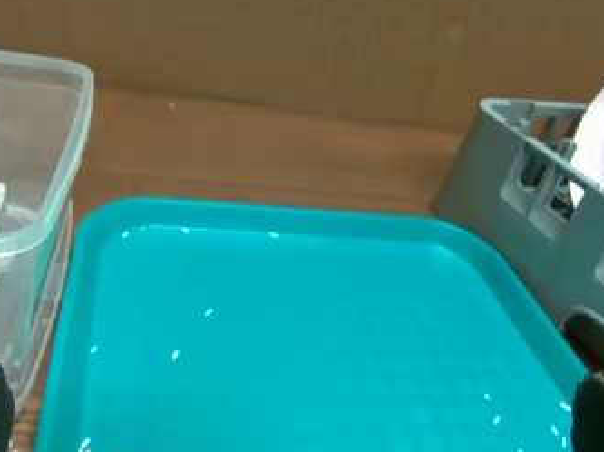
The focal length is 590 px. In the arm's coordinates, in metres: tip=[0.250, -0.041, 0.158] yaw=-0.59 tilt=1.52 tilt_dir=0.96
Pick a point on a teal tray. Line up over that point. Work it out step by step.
Teal tray: at (291, 343)
Spot straight below the gripper: below the picture
Offset right in the picture ≈ 0.037 m
Offset up in the picture ≈ 0.182 m
Picture right, in the arm's axes = (cos(yaw), sin(yaw)) = (cos(-0.59), sin(-0.59)) = (0.831, -0.556)
Picture up, in the arm's axes = (-sin(yaw), cos(yaw)) = (0.556, 0.831)
Move = offset right · picture right + offset up · picture up = 0.037 · (0.831, -0.556) + 0.182 · (0.556, 0.831) = (0.132, 0.131) m
New position = tip + move = (0.250, -0.041) + (0.132, 0.131) = (0.382, 0.090) m
Length of the move = √(0.132² + 0.131²) = 0.186 m
Lined up to begin with (within 0.02 m)? 0.186 ≥ 0.02, so no
